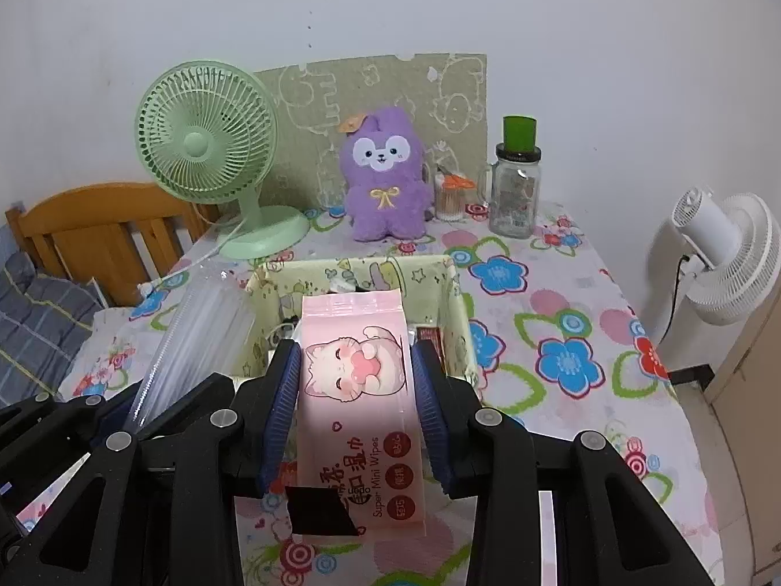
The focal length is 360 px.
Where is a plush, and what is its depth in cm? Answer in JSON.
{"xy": [387, 196], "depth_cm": 53.7}
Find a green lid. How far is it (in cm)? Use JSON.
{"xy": [519, 129], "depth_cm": 44.9}
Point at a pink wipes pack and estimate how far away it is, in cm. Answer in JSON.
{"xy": [359, 436], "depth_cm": 10.3}
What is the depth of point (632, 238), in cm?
62.5
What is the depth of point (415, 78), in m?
0.551
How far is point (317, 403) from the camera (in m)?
0.110
